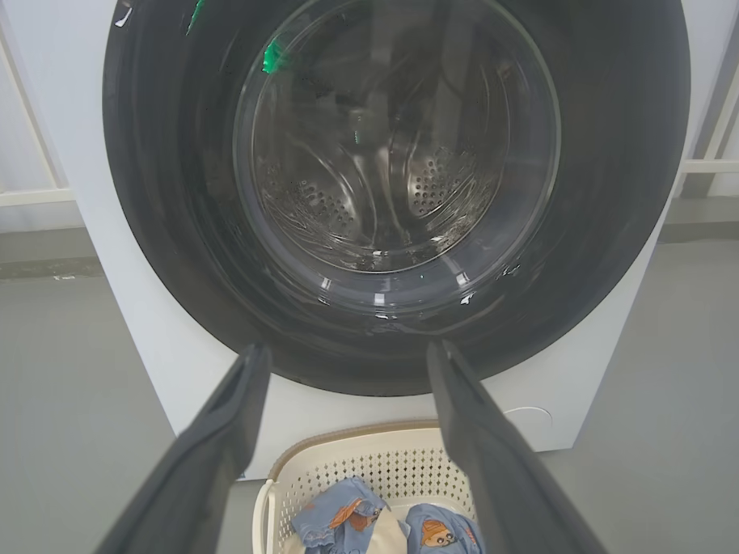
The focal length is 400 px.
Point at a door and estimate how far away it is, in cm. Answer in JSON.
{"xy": [182, 203], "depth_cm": 35.3}
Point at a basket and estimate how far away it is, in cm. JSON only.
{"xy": [361, 470], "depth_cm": 55.6}
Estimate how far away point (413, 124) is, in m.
0.405
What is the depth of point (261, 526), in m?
0.424
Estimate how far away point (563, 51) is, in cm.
30.9
